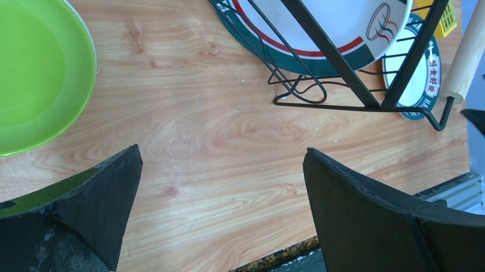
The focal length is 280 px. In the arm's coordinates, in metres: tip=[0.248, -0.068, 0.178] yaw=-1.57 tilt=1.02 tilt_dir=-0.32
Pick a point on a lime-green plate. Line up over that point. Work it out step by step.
Lime-green plate: at (2, 70)
Spot straight below the gripper: (146, 141)
Offset right in the picture ≈ -0.125 m
Offset up in the picture ≈ 0.060 m
Picture right, in the arm's axes = (cos(yaw), sin(yaw)) = (cos(-1.57), sin(-1.57)) = (0.001, -1.000)
Picture up, in the arm's axes = (-sin(yaw), cos(yaw)) = (1.000, 0.001)
Move = offset right · picture right + offset up · picture up = -0.125 · (0.001, -1.000) + 0.060 · (1.000, 0.001) = (0.060, 0.125) m
Target = tip + move = (0.248, -0.068) + (0.060, 0.125) = (0.308, 0.057) m
Length of the move = √(0.060² + 0.125²) = 0.139 m
Already lined up (within 0.02 m)? 0.139 ≥ 0.02, so no
